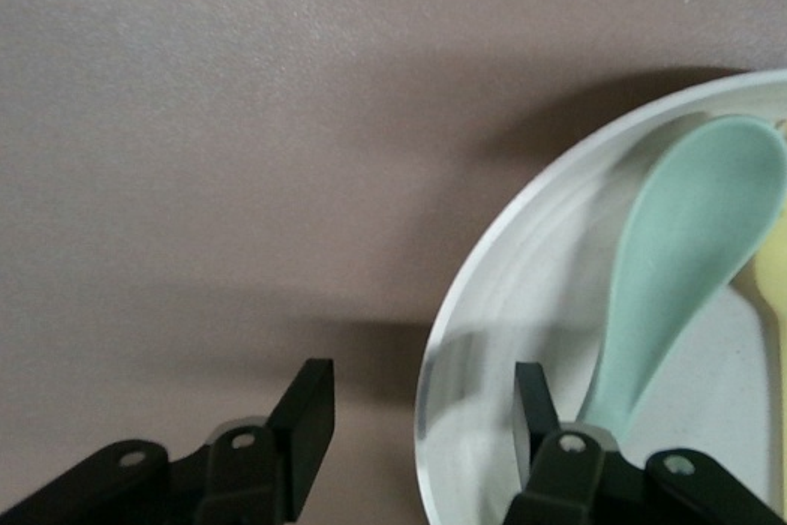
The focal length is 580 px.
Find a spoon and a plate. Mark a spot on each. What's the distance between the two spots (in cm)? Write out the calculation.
Spoon: pixel (705, 209), depth ≈ 15.5 cm
Plate: pixel (525, 299), depth ≈ 17.5 cm
Difference across the image ≈ 5.4 cm
Depth difference = 17.5 − 15.5 = 2.0 cm
Total distance = √(difference across the image² + depth difference²) = √(5.4² + 2.0²) = 5.8 cm
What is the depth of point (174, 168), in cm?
16.8
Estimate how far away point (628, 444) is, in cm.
18.6
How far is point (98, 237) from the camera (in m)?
0.17
